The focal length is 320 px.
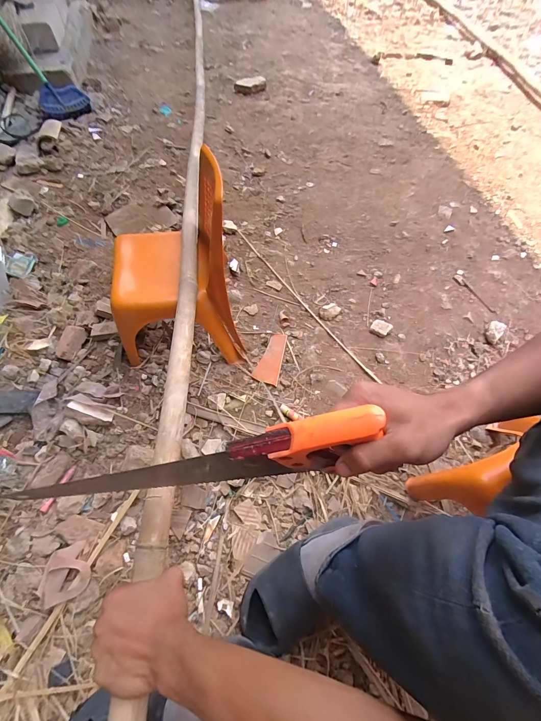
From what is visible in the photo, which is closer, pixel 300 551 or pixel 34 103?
pixel 300 551

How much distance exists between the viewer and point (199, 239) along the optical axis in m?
0.791

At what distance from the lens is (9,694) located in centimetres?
49.4

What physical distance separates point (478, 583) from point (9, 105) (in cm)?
199.4

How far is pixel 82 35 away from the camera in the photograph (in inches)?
62.26

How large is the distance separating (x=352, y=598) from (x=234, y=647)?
12.6cm

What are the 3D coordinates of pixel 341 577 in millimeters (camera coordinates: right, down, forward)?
(87, 267, 388)

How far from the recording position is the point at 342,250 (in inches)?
41.47

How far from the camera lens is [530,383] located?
1.000ft

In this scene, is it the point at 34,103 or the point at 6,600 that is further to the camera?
the point at 34,103

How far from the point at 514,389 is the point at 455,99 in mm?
1855

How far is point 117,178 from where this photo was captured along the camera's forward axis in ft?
3.833

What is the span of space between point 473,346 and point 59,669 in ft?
3.559

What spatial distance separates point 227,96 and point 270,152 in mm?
523

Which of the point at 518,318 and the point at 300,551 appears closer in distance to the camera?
the point at 300,551

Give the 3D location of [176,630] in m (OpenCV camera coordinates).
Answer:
(-0.096, 0.278, 0.325)

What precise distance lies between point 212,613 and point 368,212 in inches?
47.51

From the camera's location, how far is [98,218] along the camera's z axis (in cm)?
110.6

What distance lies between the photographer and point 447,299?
0.936 m

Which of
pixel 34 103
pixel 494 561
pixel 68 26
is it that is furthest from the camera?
pixel 68 26

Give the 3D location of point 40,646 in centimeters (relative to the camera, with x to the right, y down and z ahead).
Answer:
(-38.7, 48.1, 53.1)

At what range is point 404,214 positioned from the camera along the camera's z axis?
1113 mm

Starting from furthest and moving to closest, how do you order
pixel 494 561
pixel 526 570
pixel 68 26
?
pixel 68 26, pixel 494 561, pixel 526 570
